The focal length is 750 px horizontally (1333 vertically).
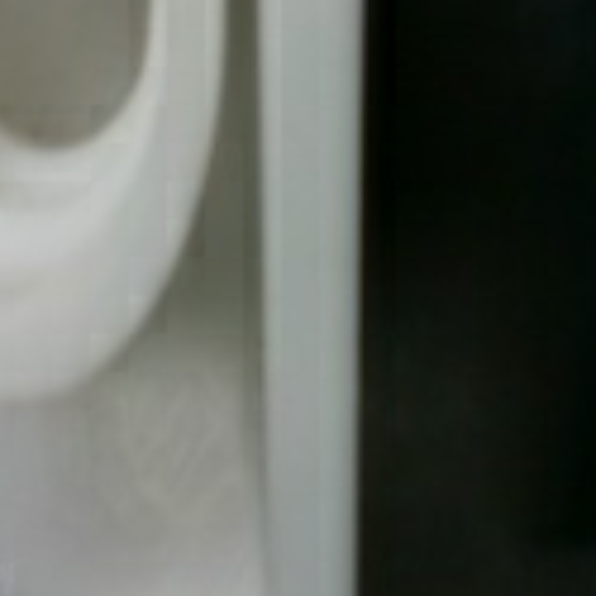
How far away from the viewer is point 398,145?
0.083 meters

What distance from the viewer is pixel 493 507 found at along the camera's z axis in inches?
3.69

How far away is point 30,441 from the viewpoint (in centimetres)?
8.0

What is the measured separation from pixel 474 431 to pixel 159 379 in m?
0.038

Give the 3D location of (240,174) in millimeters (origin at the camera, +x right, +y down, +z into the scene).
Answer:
(-6, -7, 75)

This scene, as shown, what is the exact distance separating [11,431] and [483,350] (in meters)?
0.053

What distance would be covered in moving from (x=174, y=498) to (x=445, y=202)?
0.035 metres

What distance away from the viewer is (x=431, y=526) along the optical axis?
94 millimetres

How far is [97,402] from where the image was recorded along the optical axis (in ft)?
0.260

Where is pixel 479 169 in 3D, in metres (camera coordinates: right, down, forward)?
(0.020, -0.008, 0.084)

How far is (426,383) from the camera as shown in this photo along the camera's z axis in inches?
3.51

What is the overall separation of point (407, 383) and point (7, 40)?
49mm

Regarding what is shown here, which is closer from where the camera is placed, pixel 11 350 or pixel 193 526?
pixel 11 350

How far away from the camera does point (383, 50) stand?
3.15 inches

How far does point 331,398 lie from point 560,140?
4.2cm

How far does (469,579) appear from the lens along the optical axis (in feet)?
0.314

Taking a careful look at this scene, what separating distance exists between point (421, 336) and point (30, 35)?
0.047 meters

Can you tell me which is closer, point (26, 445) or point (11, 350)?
point (11, 350)

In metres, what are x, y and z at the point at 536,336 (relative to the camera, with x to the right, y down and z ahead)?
(0.027, 0.002, 0.089)

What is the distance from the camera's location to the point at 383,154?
0.083 meters
